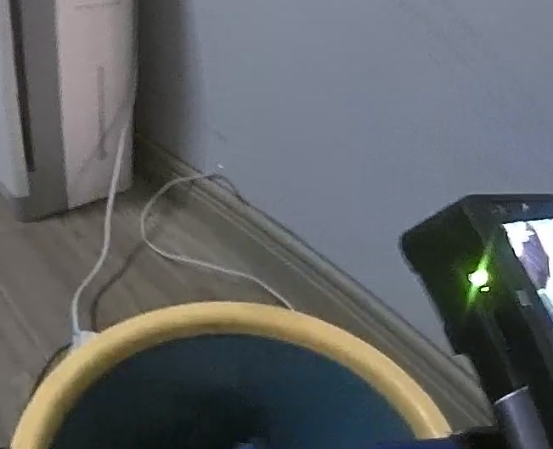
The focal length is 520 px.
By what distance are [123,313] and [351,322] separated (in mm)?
320

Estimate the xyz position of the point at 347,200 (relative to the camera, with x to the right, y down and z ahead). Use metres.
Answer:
(0.096, -0.033, 0.698)

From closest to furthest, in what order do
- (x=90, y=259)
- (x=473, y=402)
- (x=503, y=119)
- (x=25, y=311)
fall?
1. (x=503, y=119)
2. (x=473, y=402)
3. (x=25, y=311)
4. (x=90, y=259)

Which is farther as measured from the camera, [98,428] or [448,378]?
[448,378]

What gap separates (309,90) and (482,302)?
0.592m

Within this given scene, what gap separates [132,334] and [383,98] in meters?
0.436

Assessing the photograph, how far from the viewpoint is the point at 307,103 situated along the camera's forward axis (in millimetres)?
696

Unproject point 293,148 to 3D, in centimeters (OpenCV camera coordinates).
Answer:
(2.7, -10.7, 74.0)

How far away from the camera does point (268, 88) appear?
0.738m

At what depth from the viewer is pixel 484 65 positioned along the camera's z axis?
0.505m

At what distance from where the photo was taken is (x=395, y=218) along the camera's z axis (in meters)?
0.649

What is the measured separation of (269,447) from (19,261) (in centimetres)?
54.1

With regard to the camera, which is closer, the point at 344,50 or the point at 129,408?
the point at 129,408

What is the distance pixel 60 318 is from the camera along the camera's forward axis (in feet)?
2.164

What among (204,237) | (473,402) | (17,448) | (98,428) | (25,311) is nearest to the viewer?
(17,448)

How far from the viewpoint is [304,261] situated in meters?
0.775

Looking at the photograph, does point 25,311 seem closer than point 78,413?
No

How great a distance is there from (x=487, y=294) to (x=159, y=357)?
0.240 meters

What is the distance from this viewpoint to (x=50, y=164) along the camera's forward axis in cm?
81.8

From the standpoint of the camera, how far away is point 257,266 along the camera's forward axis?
819 millimetres

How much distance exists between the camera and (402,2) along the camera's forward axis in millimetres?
547

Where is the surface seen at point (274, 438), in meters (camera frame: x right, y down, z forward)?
(0.004, 0.166, 0.390)

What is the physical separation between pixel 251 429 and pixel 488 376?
0.298 m
